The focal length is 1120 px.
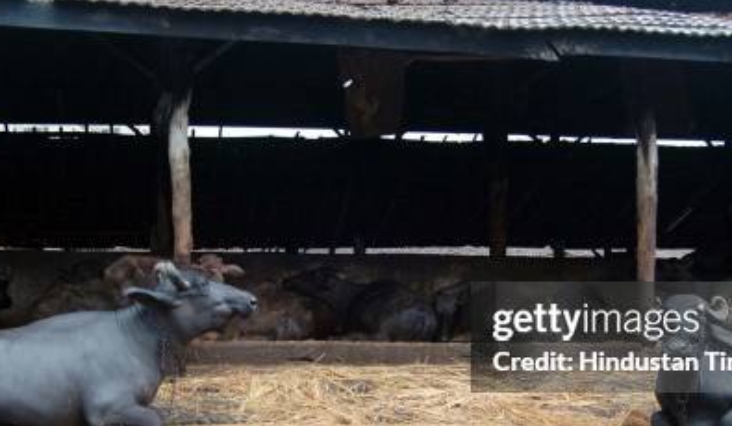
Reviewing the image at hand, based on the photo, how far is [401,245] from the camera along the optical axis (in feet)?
54.4

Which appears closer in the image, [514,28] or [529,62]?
[514,28]

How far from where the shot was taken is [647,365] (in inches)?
404

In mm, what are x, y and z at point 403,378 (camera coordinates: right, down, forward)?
(302, 1354, 9124)

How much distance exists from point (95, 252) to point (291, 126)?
355 centimetres

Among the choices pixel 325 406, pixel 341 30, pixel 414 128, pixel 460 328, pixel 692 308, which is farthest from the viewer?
pixel 414 128

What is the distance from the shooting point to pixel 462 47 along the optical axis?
9931mm

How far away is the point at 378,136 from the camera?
13.6m

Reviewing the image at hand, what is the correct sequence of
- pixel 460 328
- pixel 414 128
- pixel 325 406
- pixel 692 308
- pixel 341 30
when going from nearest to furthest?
pixel 692 308, pixel 325 406, pixel 341 30, pixel 460 328, pixel 414 128

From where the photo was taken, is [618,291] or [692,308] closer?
[692,308]

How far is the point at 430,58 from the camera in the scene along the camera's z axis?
449 inches

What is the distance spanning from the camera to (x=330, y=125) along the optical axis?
15533mm

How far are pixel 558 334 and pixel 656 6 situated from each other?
218 inches

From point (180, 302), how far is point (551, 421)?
2.57 metres

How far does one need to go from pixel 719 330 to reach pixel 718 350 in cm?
13

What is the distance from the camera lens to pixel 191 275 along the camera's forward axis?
7.26 m

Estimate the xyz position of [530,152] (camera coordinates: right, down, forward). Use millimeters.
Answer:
(2287, -835, 15537)

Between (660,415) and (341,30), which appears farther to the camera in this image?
(341,30)

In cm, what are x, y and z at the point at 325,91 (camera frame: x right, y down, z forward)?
(-52, -156, 1439)

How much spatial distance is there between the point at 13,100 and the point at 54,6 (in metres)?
5.53

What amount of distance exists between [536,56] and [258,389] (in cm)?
388

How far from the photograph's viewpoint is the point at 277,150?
15.2 meters

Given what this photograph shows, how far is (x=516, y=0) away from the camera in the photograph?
13294mm
